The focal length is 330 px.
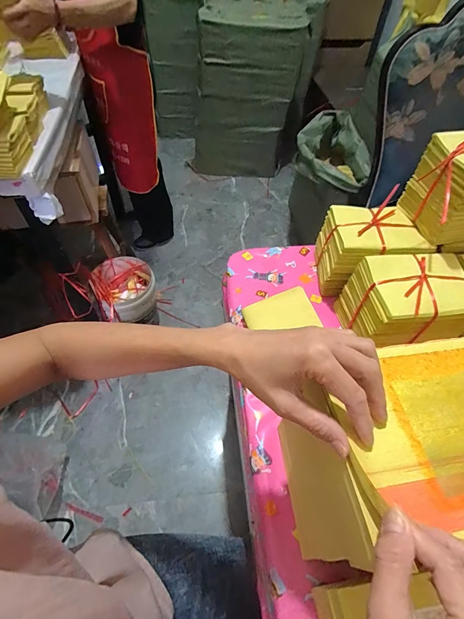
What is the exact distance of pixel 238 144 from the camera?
194.5cm

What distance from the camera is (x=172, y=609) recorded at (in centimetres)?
47.9

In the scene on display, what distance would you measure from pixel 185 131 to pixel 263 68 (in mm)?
667

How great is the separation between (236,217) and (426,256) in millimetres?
1446

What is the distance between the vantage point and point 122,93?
1184 mm

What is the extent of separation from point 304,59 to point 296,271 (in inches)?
62.97

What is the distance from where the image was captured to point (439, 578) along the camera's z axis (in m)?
0.188

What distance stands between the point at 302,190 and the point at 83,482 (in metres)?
1.698

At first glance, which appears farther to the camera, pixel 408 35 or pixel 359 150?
pixel 359 150

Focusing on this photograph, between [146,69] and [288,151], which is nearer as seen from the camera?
[146,69]

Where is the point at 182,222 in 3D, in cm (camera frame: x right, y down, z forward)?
(-27.9, -48.9, 185.4)

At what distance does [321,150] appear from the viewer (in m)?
1.584

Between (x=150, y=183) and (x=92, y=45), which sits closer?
(x=92, y=45)

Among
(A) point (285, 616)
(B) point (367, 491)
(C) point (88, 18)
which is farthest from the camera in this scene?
(C) point (88, 18)

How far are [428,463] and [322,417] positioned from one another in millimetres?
91

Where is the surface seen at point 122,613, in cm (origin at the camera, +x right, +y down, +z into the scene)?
(-9.5, 26.4, 28.7)

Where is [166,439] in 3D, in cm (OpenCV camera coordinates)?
(-23.7, 47.0, 119.5)

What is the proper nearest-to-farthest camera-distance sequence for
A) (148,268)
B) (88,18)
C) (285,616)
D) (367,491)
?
(367,491) < (285,616) < (88,18) < (148,268)

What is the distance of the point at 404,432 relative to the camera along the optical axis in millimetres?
270

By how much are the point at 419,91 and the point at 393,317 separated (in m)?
0.878

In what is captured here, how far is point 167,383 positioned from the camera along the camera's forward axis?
1.311 meters

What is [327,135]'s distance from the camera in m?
1.545

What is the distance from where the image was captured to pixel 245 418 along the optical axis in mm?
515
